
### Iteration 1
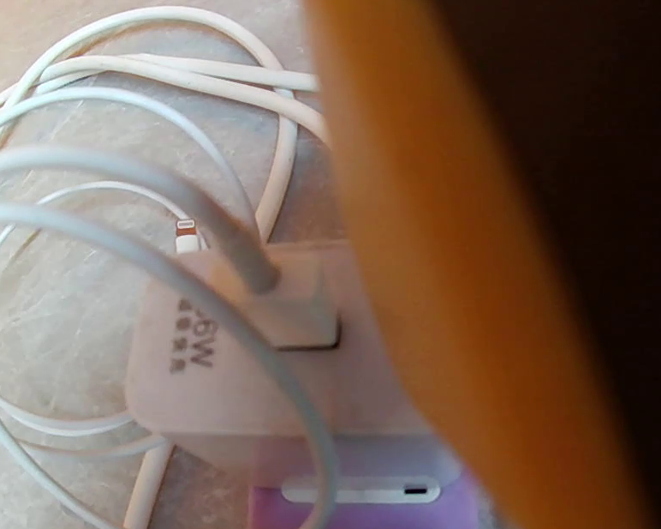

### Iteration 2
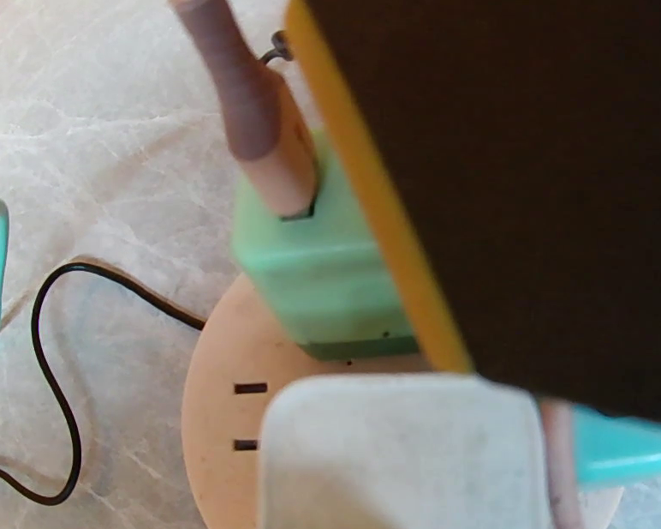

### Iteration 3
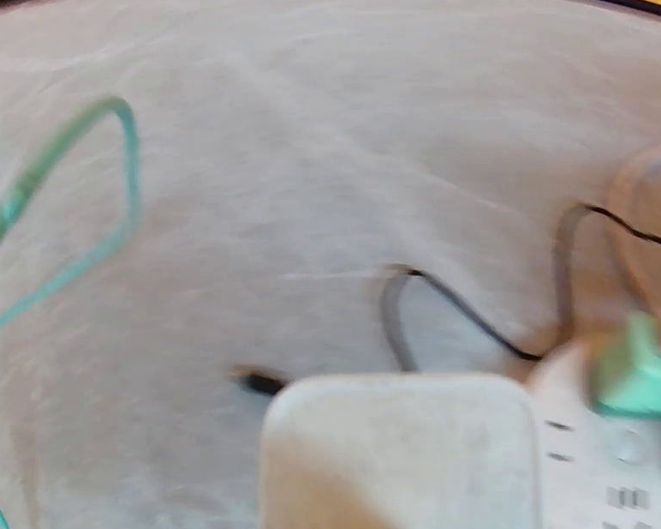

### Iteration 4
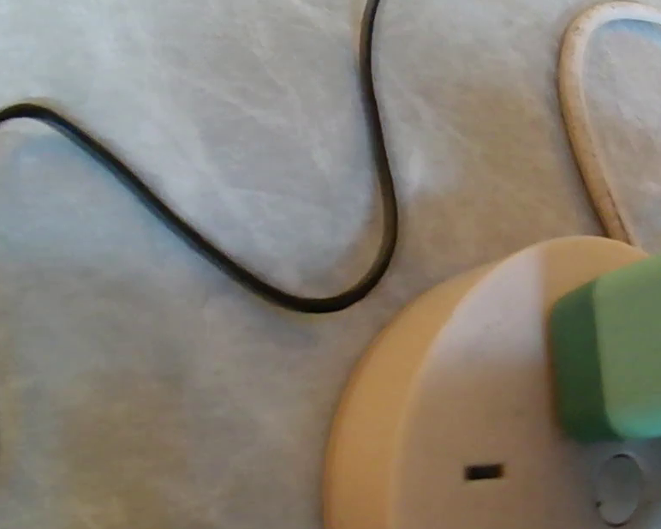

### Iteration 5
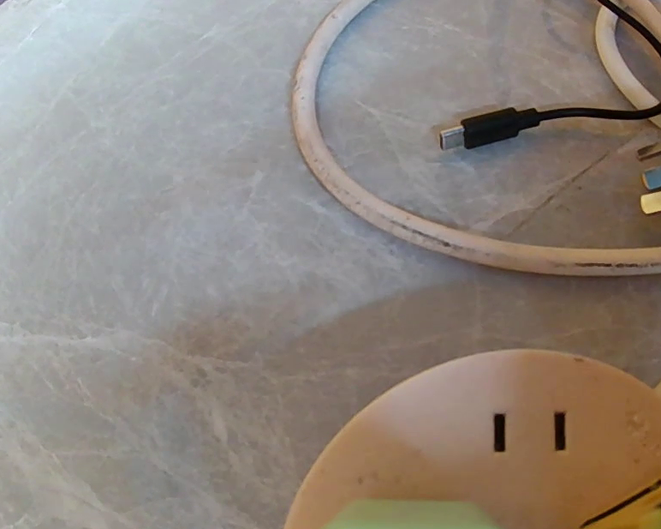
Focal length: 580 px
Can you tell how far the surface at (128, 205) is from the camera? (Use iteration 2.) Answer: ~7.6 inches
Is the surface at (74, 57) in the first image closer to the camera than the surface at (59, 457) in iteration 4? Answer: no
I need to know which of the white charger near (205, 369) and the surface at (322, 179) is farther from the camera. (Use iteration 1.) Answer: the surface at (322, 179)
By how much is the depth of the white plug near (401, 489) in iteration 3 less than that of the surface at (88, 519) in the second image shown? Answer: 3.9 inches
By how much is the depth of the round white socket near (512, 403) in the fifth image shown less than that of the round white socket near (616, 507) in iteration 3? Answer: 3.4 inches
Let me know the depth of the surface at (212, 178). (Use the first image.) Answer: ~8.1 inches
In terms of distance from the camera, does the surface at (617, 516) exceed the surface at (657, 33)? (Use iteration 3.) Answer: no
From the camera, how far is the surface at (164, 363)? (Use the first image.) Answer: ~3.1 inches
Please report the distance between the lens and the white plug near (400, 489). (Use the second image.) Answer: ~2.2 inches
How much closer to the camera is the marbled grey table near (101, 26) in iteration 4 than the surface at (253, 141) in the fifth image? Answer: 2.6 inches
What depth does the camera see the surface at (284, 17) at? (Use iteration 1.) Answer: ~9.9 inches
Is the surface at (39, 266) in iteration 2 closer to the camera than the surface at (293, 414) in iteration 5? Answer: no
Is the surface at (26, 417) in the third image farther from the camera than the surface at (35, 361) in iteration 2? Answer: yes
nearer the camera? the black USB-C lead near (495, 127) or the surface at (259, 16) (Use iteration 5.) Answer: the black USB-C lead near (495, 127)
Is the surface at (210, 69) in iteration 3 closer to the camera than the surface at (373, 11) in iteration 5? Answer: no
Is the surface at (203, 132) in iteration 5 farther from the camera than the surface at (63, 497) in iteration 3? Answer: no
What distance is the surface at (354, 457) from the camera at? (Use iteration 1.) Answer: ~3.2 inches
